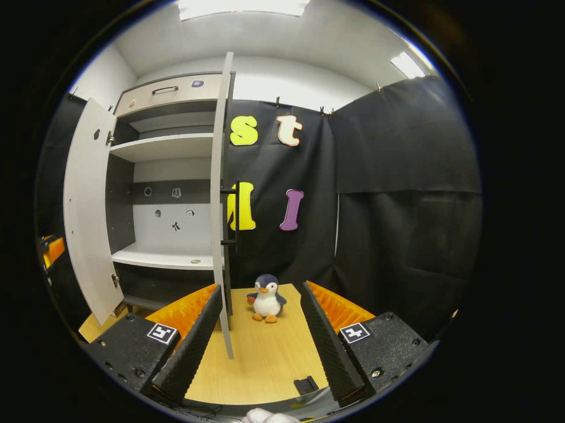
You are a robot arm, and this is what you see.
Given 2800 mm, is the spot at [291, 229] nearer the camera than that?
Yes.

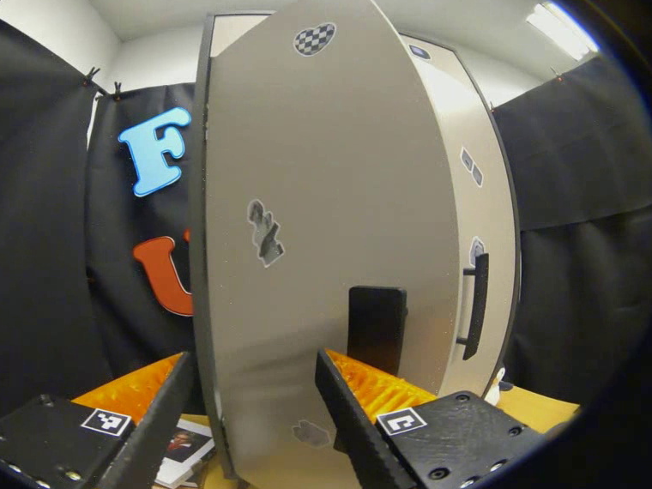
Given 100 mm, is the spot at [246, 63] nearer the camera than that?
No.

